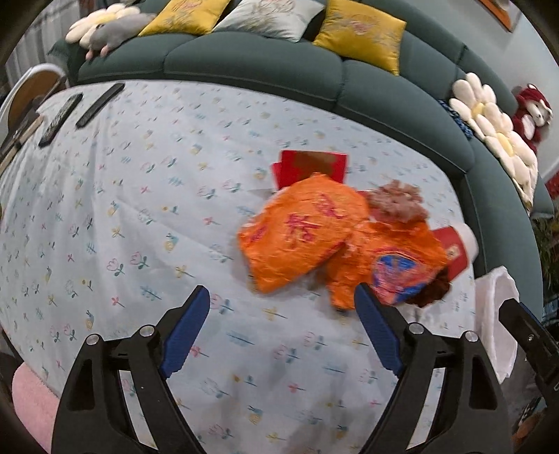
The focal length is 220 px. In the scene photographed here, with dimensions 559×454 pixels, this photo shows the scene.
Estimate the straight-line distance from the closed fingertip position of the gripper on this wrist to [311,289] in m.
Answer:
0.09

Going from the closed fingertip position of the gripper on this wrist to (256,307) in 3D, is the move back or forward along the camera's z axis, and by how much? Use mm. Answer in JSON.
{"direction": "forward", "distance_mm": 63}

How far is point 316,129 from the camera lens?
335mm

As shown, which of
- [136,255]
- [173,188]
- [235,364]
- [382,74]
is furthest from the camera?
[382,74]

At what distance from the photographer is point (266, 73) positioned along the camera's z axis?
608 mm

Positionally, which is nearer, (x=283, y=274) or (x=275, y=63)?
(x=283, y=274)

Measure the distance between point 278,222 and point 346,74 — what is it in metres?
0.78

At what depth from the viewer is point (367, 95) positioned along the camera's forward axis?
2.025ft

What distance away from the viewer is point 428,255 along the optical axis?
0.18 meters

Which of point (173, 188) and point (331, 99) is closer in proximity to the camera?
point (173, 188)

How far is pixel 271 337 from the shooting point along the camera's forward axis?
18.3 cm

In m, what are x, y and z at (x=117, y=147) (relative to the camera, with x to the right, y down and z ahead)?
(-0.251, -0.123, 0.245)

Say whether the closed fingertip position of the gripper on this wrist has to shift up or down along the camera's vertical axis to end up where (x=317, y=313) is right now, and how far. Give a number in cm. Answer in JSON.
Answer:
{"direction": "down", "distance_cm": 5.2}

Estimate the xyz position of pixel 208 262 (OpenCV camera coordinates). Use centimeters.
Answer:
(-7.2, 3.6, 20.5)

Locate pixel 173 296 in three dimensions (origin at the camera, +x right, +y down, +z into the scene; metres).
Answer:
(-0.103, 0.067, 0.182)

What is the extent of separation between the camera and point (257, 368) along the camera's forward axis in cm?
16.6

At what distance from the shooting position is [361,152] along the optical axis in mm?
331

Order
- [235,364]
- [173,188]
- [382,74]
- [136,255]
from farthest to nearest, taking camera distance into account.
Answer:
[382,74] > [173,188] > [136,255] > [235,364]

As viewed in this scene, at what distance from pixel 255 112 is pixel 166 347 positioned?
13.99 inches

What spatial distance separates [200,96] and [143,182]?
8.44 inches

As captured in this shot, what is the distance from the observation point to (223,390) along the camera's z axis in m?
0.15

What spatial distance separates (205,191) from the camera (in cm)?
24.0

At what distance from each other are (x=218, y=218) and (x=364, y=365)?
0.746 ft

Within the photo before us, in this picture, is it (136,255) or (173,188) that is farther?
(173,188)

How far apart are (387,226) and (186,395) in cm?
26.2

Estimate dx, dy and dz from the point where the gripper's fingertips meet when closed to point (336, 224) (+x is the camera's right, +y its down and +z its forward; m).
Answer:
(0.054, -0.037, 0.071)

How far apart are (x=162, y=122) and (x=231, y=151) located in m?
0.14
